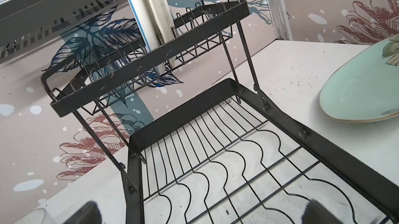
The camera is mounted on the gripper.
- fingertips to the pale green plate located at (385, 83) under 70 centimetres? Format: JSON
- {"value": true}
